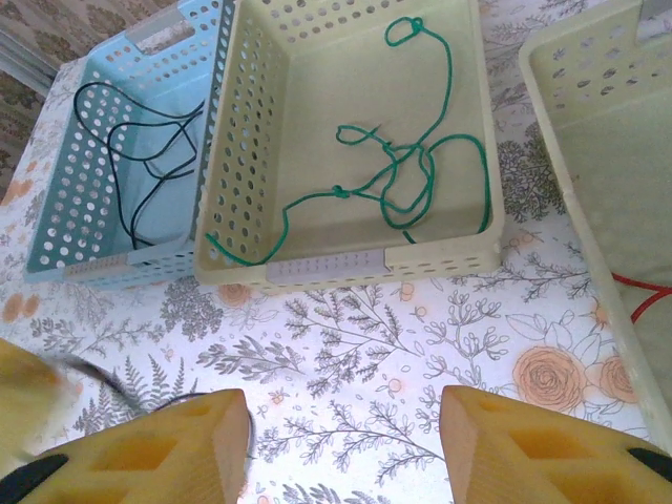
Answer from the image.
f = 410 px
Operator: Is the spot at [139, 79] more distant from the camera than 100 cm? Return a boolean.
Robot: false
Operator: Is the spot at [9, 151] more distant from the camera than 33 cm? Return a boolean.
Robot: true
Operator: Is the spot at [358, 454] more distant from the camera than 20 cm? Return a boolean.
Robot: true
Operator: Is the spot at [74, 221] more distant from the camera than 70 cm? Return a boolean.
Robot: false
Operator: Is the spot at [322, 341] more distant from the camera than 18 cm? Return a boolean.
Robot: true
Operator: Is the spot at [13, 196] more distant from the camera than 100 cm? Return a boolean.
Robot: false
